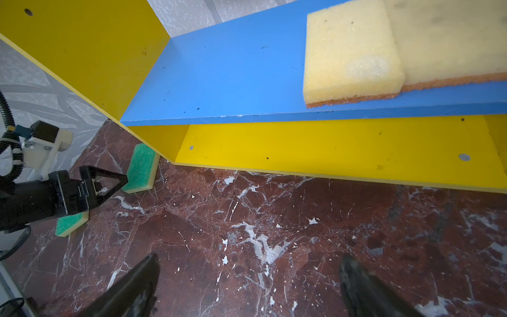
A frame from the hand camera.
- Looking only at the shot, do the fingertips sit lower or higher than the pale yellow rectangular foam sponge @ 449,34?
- lower
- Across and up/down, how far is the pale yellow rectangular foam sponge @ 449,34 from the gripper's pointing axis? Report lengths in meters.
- 0.149 meters to the right / 0.105 meters up
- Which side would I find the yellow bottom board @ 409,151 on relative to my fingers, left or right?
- right
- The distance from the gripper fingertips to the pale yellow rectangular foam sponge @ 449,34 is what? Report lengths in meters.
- 0.203 meters
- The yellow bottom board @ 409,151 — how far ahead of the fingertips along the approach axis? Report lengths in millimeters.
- 158 millimeters
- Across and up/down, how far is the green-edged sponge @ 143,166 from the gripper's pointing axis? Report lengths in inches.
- 9.0 inches to the left / 4.2 inches down
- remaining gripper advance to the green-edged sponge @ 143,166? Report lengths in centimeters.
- 29.4 centimeters
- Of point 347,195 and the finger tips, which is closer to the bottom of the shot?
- the finger tips
